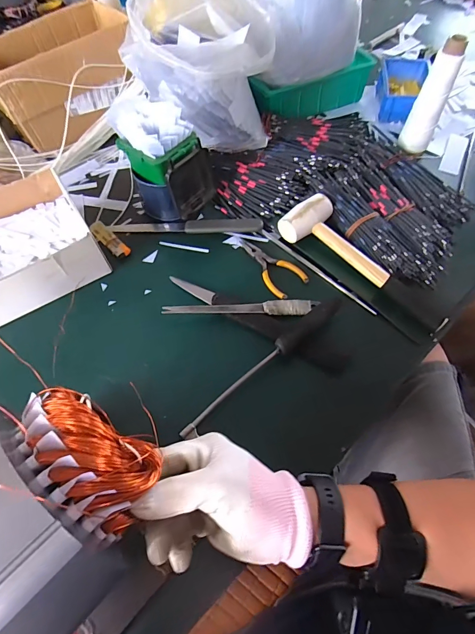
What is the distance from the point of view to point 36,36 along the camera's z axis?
653 millimetres

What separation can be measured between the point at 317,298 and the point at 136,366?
0.260 meters

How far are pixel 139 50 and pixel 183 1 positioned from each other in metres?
0.277

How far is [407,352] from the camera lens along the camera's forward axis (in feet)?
1.490

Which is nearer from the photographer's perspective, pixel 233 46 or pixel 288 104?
pixel 233 46

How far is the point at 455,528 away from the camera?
10.11 inches

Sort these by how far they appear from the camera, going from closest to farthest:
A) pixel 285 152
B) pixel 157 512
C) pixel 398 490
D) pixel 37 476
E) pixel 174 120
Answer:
pixel 37 476
pixel 157 512
pixel 398 490
pixel 174 120
pixel 285 152

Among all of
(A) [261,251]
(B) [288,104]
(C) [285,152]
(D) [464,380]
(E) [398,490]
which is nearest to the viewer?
(E) [398,490]

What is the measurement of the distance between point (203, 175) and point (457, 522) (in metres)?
0.509

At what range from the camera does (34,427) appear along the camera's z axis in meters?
0.234

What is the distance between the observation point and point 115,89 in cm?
67.6

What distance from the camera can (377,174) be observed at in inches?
22.23

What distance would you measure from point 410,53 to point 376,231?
0.646 metres

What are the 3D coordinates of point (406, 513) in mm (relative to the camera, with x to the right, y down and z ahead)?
(129, 150, 266)

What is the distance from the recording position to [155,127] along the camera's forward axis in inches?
18.38

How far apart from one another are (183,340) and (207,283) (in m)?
0.103

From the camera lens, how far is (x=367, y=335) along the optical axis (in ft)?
1.498

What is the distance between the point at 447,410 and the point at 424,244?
235mm

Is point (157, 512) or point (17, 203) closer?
point (157, 512)

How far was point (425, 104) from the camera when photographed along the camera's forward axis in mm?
575

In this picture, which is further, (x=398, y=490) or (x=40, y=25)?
(x=40, y=25)

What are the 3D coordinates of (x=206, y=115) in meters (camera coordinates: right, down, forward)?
(-0.049, -0.320, 0.544)

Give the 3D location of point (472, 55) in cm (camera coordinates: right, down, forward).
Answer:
(58.1, -64.9, 84.1)
